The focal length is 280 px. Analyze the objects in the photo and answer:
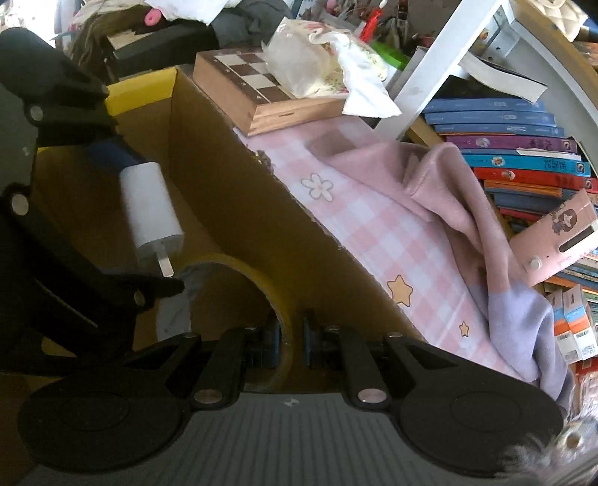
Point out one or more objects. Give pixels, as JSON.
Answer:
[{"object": "yellow tape roll", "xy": [243, 277]}]

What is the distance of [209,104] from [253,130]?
0.530 feet

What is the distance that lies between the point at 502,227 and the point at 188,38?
0.61 meters

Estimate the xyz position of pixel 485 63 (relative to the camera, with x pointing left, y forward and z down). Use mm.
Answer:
(-276, 251, -260)

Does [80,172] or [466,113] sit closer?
[80,172]

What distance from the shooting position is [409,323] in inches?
4.54

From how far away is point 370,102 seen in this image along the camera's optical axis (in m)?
0.24

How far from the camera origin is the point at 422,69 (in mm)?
294

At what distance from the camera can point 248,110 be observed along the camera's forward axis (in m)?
0.27

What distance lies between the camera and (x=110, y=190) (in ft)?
0.62

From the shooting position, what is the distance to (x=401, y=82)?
378mm

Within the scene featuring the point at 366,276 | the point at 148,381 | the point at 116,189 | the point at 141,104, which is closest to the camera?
the point at 148,381

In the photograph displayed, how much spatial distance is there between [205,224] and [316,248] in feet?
0.40

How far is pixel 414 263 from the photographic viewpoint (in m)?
0.30

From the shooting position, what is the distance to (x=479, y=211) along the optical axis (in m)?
0.28

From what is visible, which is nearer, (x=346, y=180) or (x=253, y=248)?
(x=253, y=248)

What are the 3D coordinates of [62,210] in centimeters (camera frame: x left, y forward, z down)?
(17.5, 16.2, -3.0)

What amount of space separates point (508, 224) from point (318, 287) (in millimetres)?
420
